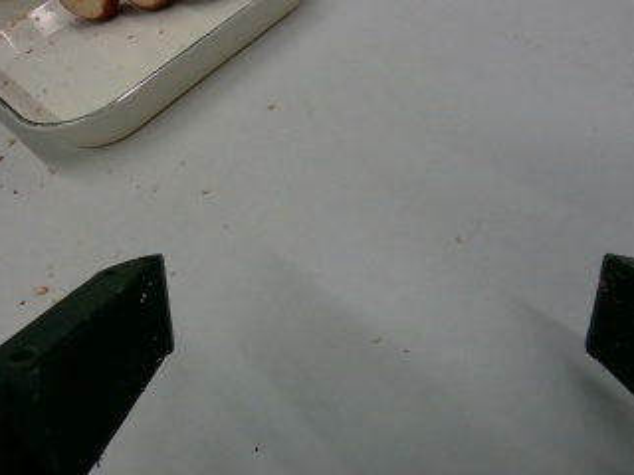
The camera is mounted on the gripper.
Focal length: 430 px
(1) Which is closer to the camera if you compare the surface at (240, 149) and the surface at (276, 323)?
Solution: surface at (276, 323)
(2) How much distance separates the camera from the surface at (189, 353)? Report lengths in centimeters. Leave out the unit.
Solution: 12.2
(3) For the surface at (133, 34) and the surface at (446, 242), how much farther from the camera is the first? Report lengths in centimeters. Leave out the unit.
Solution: 8.8
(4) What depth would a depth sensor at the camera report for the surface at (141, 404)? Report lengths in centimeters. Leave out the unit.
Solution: 11.6
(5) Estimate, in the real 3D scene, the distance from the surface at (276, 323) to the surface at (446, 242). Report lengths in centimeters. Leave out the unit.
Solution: 5.4
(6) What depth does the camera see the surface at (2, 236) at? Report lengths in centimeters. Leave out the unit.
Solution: 16.0
